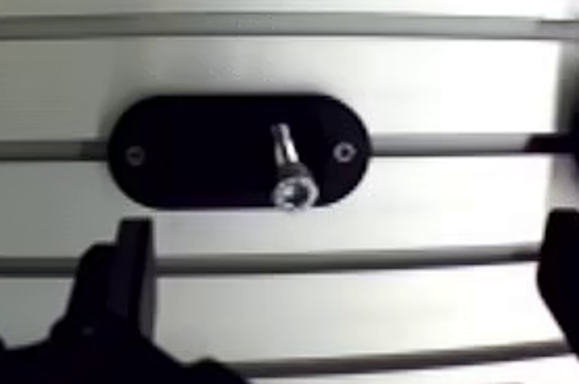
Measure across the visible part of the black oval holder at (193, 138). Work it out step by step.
Physical size ≈ 10.5 cm
Edge pixels: (107, 152), (371, 152)
Size in pixels = 371 − 107 = 264 px
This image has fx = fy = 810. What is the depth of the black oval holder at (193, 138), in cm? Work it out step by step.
Depth = focal length × physical size / size in pixels = 810 × 10.5 / 264 = 32.2 cm
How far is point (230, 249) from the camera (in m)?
0.335
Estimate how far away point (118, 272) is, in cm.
14.2
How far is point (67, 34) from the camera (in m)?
0.320
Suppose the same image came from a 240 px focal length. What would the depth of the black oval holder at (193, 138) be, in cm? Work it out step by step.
Depth = focal length × physical size / size in pixels = 240 × 10.5 / 264 = 9.5 cm
